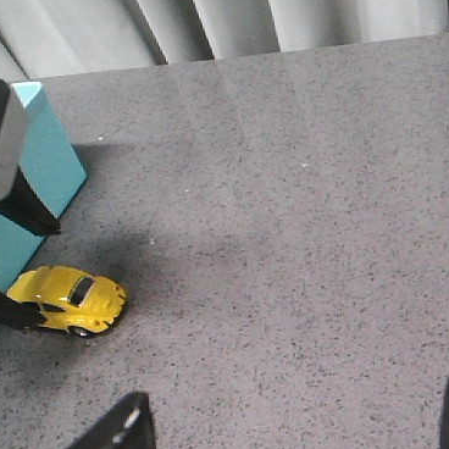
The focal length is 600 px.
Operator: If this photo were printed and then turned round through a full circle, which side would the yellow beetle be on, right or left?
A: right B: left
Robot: B
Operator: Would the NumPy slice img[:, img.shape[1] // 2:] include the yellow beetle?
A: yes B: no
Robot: B
